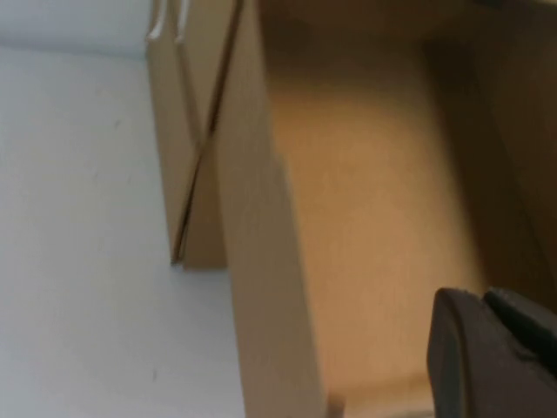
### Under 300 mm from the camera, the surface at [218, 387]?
No

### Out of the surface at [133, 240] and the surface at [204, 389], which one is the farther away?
The more distant is the surface at [133, 240].

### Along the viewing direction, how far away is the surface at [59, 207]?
Close to 514 mm.

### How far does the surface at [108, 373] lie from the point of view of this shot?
Approximately 414 mm.

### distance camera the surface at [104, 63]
Estimated at 697 mm.

